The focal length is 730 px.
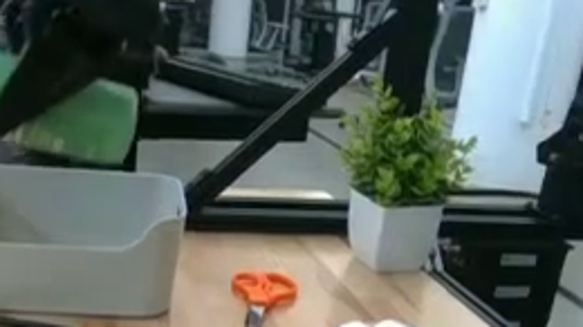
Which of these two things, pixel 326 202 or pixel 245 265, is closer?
pixel 245 265

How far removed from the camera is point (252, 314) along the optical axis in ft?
1.695

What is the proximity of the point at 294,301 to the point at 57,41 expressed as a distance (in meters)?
0.272

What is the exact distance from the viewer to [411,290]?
619 mm

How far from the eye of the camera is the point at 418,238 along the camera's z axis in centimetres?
65.5

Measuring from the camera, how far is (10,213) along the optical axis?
0.578 m

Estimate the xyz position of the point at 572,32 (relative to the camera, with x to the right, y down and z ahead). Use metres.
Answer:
(1.014, -0.465, 2.880)

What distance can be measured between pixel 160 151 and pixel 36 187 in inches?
19.95

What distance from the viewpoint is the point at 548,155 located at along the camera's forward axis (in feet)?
2.679

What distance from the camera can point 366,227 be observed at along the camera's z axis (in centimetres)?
65.9

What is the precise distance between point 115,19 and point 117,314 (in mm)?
214

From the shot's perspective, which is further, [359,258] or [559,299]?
[559,299]

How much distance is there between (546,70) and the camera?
115.95 inches

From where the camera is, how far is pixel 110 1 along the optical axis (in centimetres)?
40.1

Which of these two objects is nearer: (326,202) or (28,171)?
(28,171)

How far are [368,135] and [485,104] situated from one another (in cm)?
249.8

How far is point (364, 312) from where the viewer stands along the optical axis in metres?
0.561

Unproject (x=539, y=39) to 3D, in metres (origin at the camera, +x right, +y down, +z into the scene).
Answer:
(0.911, -0.451, 2.927)

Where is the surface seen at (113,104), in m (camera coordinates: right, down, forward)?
(-0.108, -0.036, 0.436)

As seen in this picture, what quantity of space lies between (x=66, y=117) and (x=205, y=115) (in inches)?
26.30

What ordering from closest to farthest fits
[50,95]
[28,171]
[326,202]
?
[50,95]
[28,171]
[326,202]

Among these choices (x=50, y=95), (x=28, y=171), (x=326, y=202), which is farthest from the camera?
(x=326, y=202)

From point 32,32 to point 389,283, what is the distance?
362 mm
